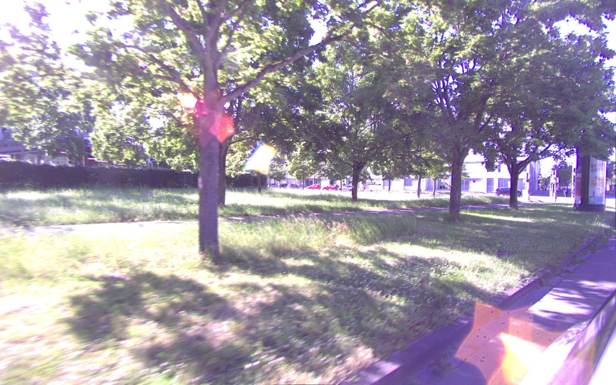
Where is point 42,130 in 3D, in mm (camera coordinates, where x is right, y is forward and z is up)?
(-21324, 26006, 4573)

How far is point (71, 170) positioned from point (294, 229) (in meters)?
25.1

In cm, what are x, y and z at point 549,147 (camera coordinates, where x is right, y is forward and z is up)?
(1419, 1838, 228)

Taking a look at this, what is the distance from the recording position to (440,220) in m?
11.9

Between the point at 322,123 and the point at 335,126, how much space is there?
1.39 m

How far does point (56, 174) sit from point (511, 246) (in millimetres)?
29374

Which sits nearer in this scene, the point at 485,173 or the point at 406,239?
the point at 406,239

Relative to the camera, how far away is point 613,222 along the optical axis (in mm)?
13720

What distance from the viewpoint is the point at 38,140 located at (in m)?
26.5

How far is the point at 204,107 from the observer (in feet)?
18.5

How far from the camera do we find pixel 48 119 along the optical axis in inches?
1044

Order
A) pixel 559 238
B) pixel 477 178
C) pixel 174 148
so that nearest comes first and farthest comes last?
pixel 559 238 → pixel 174 148 → pixel 477 178

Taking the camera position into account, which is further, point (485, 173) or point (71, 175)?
point (485, 173)

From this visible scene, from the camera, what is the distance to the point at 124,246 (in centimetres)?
602

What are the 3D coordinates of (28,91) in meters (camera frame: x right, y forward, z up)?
(-5.77, 6.66, 1.96)

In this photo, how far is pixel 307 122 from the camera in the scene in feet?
47.5

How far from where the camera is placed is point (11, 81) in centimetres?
611

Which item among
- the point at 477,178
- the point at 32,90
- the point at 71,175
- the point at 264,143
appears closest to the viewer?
the point at 32,90

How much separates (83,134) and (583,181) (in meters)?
37.1

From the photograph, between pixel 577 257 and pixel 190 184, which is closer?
pixel 577 257

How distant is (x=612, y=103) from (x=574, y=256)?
14.1 metres

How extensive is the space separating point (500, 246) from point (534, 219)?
7169 mm

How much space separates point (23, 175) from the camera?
74.6 feet
